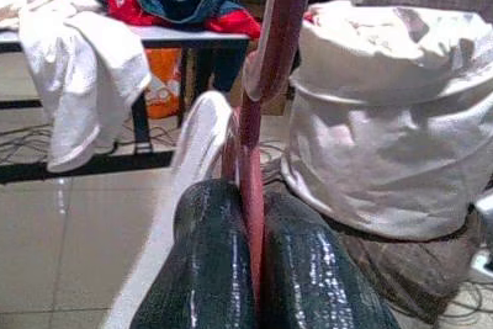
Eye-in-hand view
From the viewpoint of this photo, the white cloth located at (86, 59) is 68.5 centimeters away.
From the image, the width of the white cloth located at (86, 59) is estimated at 15.6 centimeters.
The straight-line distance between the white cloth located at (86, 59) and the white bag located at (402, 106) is 46.9 centimeters.
